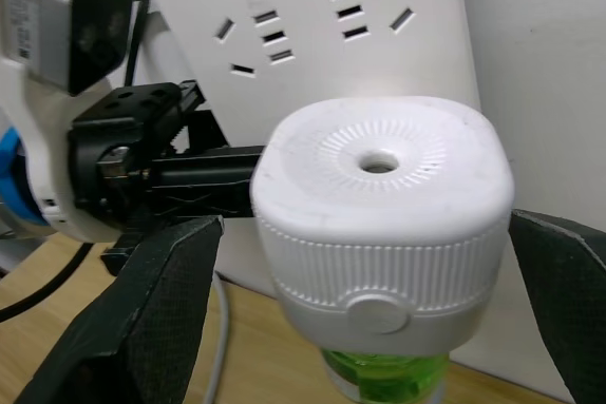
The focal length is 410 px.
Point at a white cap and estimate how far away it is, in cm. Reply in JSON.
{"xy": [382, 194], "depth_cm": 8.2}
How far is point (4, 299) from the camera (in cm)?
47.3
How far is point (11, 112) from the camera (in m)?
0.134
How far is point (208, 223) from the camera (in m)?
0.090
